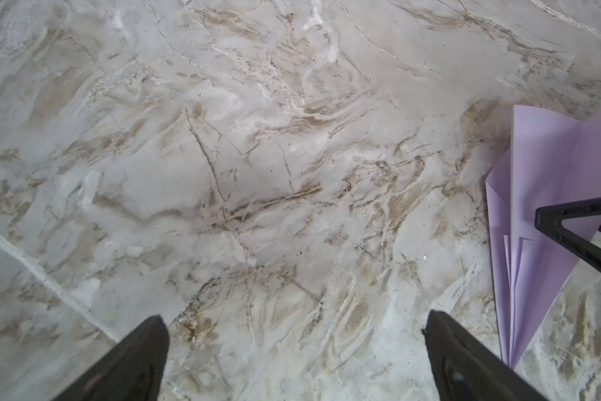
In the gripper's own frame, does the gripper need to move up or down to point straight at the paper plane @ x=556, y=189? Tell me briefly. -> You'd move down.
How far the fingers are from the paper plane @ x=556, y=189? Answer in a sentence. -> The separation between the fingertips and the paper plane @ x=556, y=189 measures 10.0 inches.
